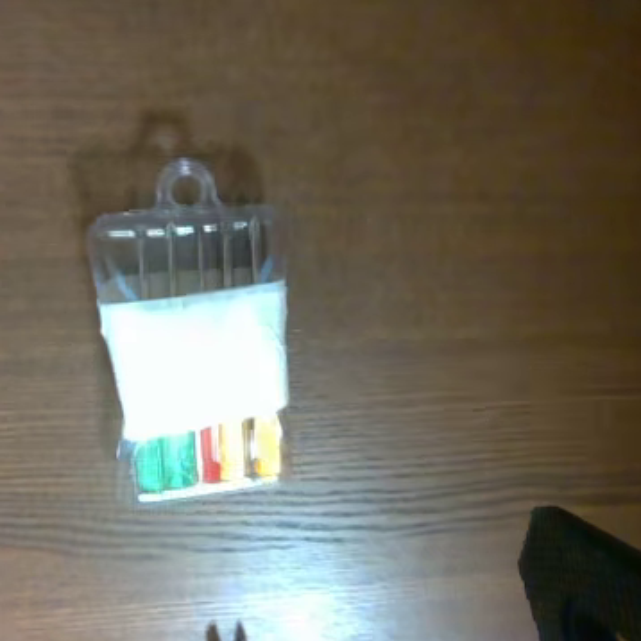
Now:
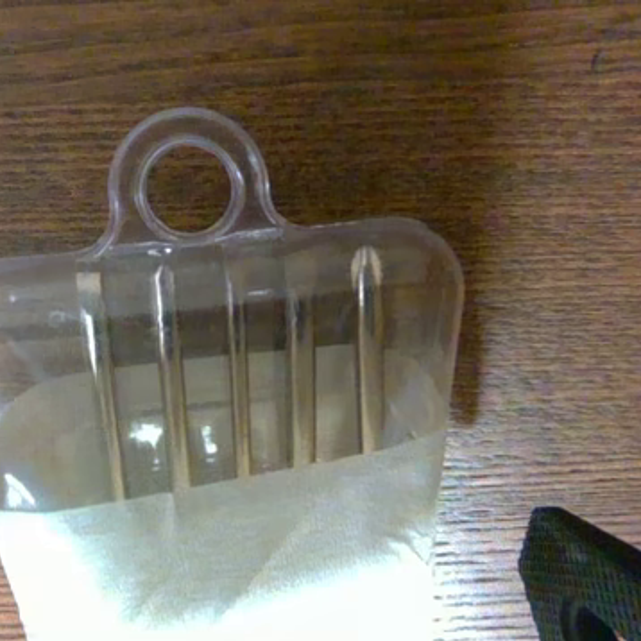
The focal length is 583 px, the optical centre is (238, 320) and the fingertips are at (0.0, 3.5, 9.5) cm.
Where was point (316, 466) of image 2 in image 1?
[234, 289]
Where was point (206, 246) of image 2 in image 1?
[196, 206]
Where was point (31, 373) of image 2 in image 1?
[128, 251]
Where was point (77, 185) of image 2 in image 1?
[131, 191]
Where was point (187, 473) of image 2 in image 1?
[186, 293]
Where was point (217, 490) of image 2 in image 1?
[197, 296]
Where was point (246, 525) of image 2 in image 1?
[208, 311]
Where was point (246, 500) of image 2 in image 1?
[209, 301]
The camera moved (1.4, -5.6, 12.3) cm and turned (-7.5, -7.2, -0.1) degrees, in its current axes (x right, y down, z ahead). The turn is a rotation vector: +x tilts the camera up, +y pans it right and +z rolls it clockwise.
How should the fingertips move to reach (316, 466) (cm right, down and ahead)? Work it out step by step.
In image 1: (234, 289)
Lens distortion: small
Without the rotation = (234, 289) rotated by (7.5, 7.2, 0.1) degrees = (308, 211)
Disparity in y = 211 - 466 = -255 px
Pixels from centre = 211 - 320 = -109 px
Depth = (focal length * move down - pixels from centre * move ahead) / disparity = (583 * (-5.6) - (-109) * 12.3) / (-255) = (-3264.8 - (-1340.7)) / (-255) = -1924.1 / (-255) = 7.5 cm
Right of the camera = (x - centre x) * depth / focal length = (316 - 238) * 7.5 / 583 = 1.0 cm
Down from the camera = (y - centre y) * depth / focal length = (466 - 320) * 7.5 / 583 = 1.9 cm
Offset = (right, down, depth) - fingertips = (1.0, 1.9, 7.5) - (0.0, 3.5, 9.5) = (1.0, -1.6, -2.0) cm
Between the fingers? no
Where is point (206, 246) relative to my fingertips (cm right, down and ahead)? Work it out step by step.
In image 1: (196, 206)
Lens distortion: small
Without the rotation = (196, 206) rotated by (7.5, 7.2, 0.1) degrees = (270, 124)
Disparity in y = 124 - 246 = -122 px
Pixels from centre = 124 - 320 = -196 px
Depth = (focal length * move down - pixels from centre * move ahead) / disparity = (583 * (-5.6) - (-196) * 12.3) / (-122) = (-3264.8 - (-2410.8)) / (-122) = -854 / (-122) = 7.0 cm
Right of the camera = (x - centre x) * depth / focal length = (206 - 238) * 7.0 / 583 = -0.4 cm
Down from the camera = (y - centre y) * depth / focal length = (246 - 320) * 7.0 / 583 = -0.9 cm
Offset = (right, down, depth) - fingertips = (-0.4, -0.9, 7.0) - (0.0, 3.5, 9.5) = (-0.4, -4.4, -2.5) cm
Between the fingers? no
